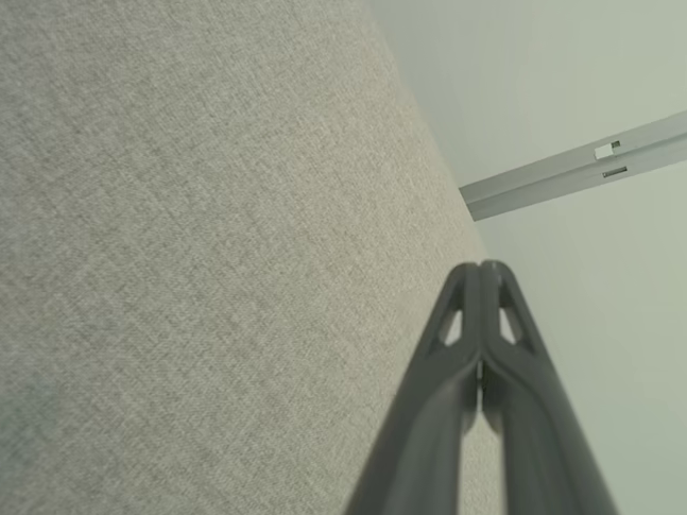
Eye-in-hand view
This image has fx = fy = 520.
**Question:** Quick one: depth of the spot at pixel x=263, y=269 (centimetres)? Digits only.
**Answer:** 21.6

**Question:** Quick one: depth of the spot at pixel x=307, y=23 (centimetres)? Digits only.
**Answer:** 28.7

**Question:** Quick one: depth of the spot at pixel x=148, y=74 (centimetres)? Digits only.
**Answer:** 19.6

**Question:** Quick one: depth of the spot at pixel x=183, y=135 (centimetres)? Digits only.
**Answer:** 20.1

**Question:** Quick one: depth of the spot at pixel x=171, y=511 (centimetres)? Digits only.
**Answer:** 16.6

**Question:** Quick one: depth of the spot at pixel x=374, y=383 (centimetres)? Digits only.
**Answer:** 25.2

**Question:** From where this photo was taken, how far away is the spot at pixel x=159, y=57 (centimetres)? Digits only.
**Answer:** 20.2

